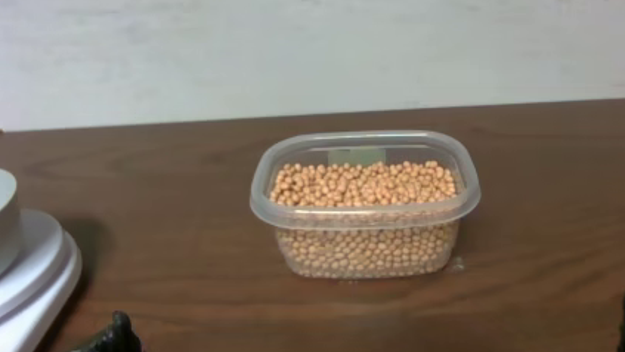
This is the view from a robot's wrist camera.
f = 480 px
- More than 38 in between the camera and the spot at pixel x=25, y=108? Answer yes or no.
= no
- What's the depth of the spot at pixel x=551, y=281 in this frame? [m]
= 0.33
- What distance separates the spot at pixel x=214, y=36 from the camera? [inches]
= 23
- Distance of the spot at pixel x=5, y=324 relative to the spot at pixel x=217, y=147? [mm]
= 293
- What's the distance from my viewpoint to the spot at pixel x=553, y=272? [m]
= 0.34
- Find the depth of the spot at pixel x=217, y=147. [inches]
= 22
